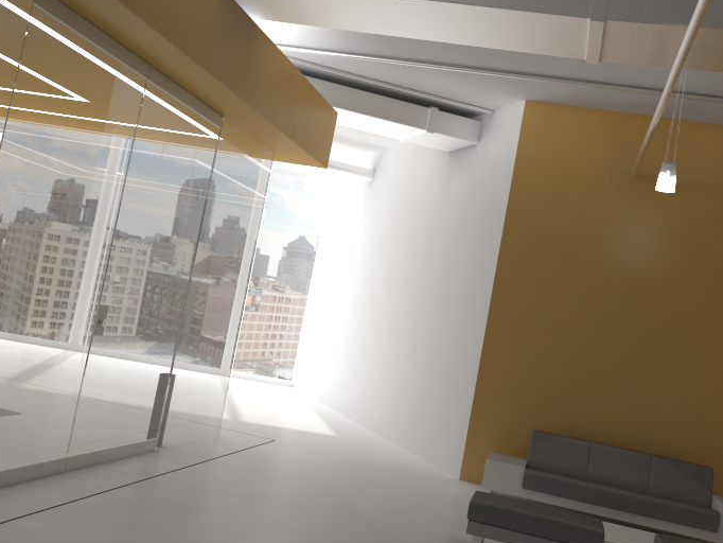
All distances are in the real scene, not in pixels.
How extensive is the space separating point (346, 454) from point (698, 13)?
702 cm

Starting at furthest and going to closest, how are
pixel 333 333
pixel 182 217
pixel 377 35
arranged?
pixel 333 333, pixel 377 35, pixel 182 217

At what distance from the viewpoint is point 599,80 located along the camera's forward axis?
982cm

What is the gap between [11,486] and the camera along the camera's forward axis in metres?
6.57

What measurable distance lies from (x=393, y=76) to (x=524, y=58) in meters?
2.08

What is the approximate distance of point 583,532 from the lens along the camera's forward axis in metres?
7.10

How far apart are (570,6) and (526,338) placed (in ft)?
16.3

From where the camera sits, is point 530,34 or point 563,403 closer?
point 530,34

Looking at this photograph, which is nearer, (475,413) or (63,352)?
(63,352)

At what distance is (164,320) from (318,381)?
855 cm

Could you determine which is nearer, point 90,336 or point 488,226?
point 90,336

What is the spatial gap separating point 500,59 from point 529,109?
152 cm

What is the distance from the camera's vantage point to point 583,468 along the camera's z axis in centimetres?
1021

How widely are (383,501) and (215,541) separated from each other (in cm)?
280

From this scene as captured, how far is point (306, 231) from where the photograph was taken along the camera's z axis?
18670mm

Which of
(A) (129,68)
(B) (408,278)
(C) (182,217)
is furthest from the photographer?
(B) (408,278)

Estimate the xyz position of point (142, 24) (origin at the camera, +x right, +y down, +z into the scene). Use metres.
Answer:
(-1.49, -1.68, 6.31)

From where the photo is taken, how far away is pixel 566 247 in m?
10.9

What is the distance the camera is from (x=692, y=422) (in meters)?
10.5

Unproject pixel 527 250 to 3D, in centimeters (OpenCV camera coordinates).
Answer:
(193, -24, 1100)

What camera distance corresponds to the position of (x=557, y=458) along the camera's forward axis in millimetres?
10293

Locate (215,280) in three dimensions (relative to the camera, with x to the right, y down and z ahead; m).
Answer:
(-1.51, 0.09, 9.73)

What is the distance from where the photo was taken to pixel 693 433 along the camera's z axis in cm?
1047
